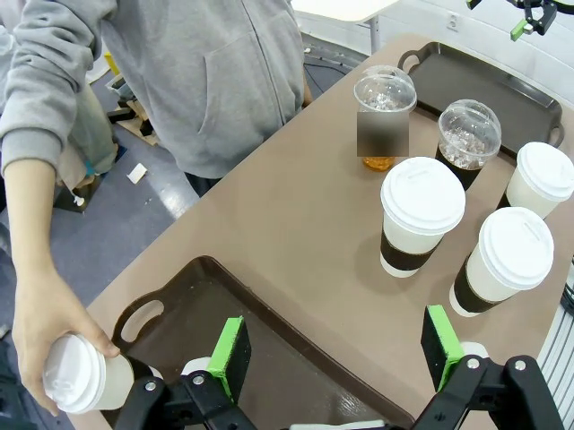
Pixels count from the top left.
which of the point at (x=281, y=390) and the point at (x=92, y=310) does the camera see from farther away

point at (x=92, y=310)

Based on this photo, what's the distance between the point at (x=281, y=390) and the point at (x=388, y=107), in millimetres? Just the number.

400

does the point at (x=496, y=25) sit closer to the lens than the point at (x=388, y=107) does

No.

dist the point at (x=496, y=25) to the point at (x=337, y=377), in millimetres? Just the number.

2106

Along the viewing direction, how far away is the point at (x=337, y=377), in millimetres? Just the number.

368

Tell me the distance from the camera to the point at (x=66, y=266). Answer in millimetres. Just the number.

1602

